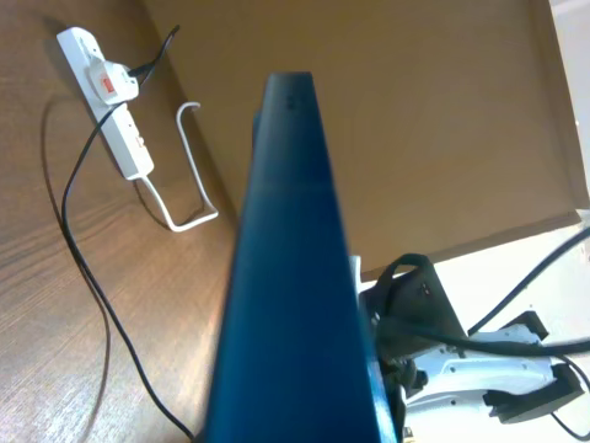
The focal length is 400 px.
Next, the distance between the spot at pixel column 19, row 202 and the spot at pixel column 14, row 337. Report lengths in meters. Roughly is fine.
0.12 m.
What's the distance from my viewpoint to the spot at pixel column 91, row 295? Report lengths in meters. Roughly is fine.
0.41 m.
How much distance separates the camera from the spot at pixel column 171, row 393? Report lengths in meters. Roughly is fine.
0.48 m.
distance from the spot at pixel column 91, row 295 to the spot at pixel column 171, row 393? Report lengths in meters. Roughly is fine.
0.16 m.
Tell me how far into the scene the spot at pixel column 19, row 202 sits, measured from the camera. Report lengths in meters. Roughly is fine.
0.36 m.
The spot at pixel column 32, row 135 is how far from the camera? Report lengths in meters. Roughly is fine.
0.41 m.
